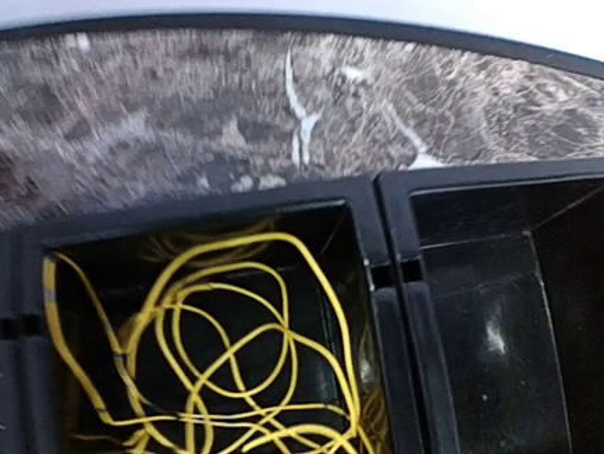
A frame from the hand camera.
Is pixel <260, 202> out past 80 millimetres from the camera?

yes

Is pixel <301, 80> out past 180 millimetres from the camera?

yes

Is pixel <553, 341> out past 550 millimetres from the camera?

no

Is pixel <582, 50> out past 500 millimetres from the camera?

no

